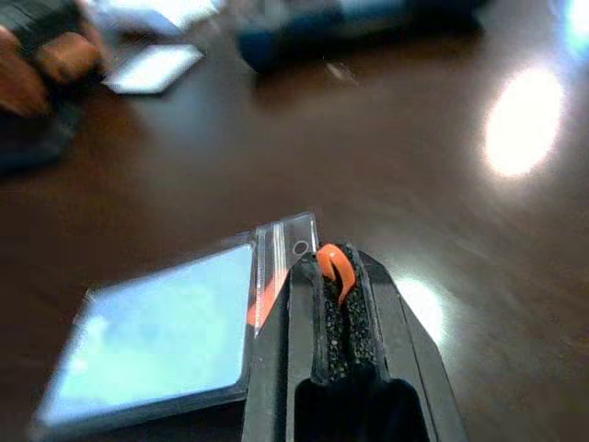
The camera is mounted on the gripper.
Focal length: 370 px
**What distance separates point (304, 345) from point (352, 295)? Measure in cm.**
1.7 centimeters.

**Which is closer to where the photo was taken from, point (453, 224) or point (352, 295)?**
Point (352, 295).

**Distance from camera: which is greater, point (566, 383) or point (446, 378)?**
Point (566, 383).

**What's the depth to point (304, 345)? Measure in cm.**
6.8 centimeters.

**Find which of point (420, 182) and point (334, 425) lies farther from the camera.**
Point (420, 182).

